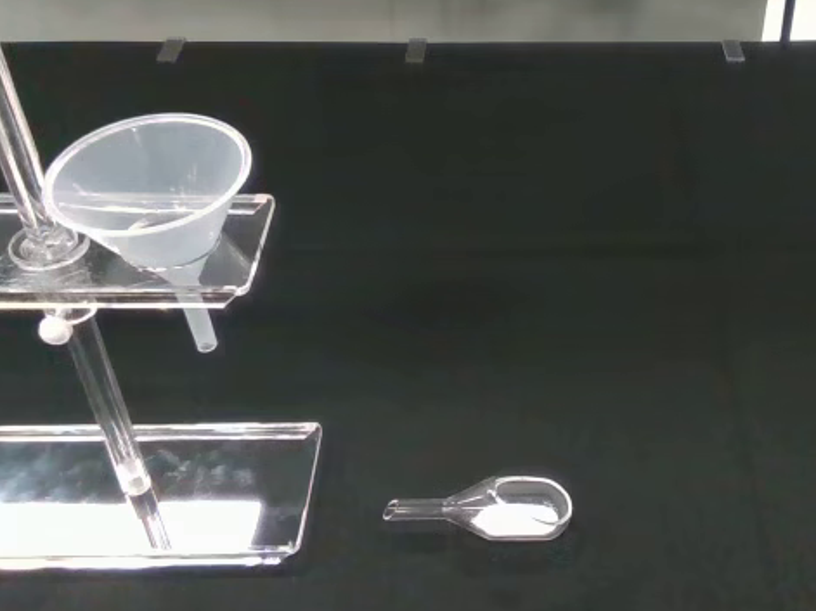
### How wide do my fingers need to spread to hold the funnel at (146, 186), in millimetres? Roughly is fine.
79 mm

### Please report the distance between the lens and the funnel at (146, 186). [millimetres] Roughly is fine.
499 mm

